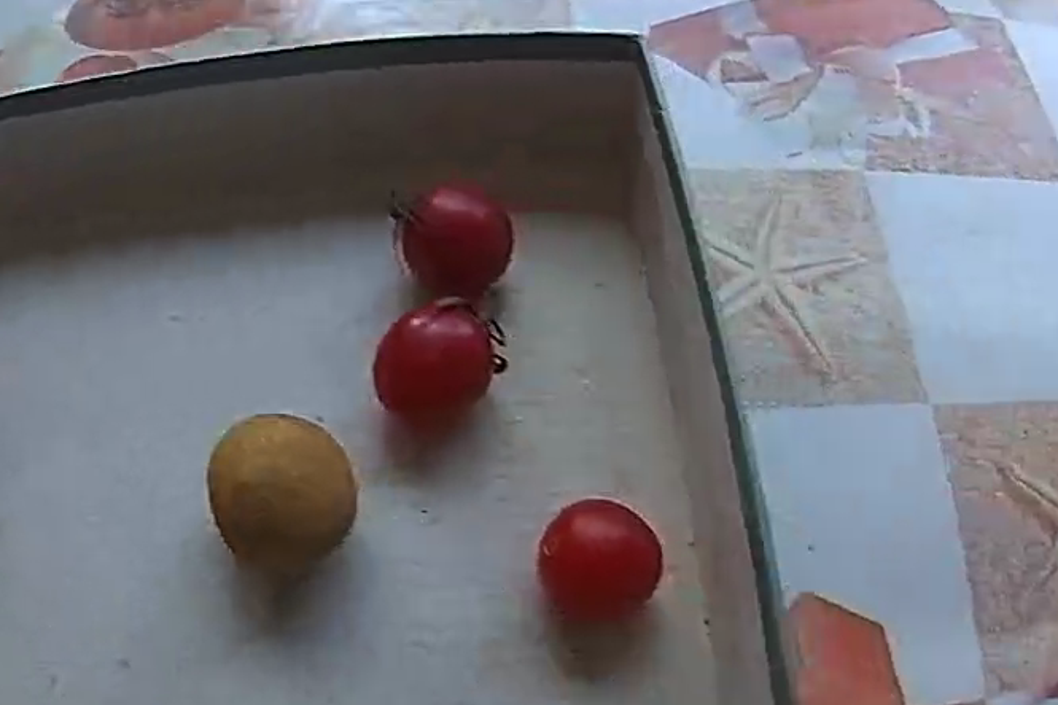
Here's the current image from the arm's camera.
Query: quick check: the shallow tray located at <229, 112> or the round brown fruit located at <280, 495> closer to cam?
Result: the round brown fruit
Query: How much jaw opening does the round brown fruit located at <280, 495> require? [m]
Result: 0.026 metres
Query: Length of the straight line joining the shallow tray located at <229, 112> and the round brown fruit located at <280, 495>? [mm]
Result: 94 millimetres
